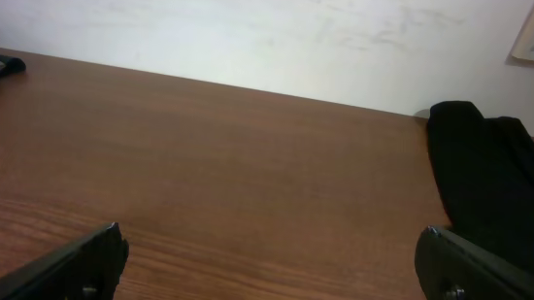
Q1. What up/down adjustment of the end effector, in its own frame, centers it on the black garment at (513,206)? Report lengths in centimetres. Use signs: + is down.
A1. 18.0

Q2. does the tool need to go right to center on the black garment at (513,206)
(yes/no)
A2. yes

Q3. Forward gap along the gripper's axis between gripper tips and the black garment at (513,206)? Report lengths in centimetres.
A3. 23.8

